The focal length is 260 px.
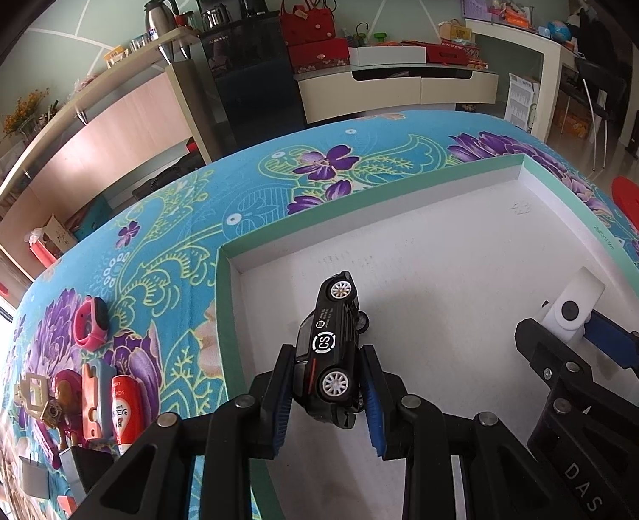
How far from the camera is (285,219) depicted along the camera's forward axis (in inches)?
6.74

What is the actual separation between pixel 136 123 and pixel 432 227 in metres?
1.401

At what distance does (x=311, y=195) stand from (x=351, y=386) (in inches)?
7.01

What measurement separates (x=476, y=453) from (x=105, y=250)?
1.267ft

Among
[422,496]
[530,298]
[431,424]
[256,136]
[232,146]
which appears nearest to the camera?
[422,496]

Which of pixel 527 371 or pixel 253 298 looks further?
pixel 253 298

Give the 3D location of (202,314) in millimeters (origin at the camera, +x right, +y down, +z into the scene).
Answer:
(-85, 38, 173)

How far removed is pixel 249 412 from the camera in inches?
2.67

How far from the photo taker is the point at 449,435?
2.31 inches

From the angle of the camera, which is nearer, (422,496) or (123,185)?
(422,496)

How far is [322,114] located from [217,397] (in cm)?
125.8

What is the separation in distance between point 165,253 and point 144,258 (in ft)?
0.101

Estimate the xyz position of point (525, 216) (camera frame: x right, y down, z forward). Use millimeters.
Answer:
(177, -42, 171)

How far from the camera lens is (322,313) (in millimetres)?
111

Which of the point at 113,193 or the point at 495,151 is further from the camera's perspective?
the point at 113,193

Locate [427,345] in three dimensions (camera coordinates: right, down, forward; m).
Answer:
(0.059, 0.046, 0.128)

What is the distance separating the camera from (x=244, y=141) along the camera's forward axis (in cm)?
107.6

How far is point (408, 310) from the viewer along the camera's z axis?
0.144 metres

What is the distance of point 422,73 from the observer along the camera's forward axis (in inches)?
41.36

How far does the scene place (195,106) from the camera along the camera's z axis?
0.780m

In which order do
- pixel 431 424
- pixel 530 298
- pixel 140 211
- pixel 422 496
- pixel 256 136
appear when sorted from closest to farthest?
pixel 422 496
pixel 431 424
pixel 530 298
pixel 140 211
pixel 256 136

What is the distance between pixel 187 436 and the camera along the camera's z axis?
5.9cm

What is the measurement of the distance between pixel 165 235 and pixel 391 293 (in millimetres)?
223
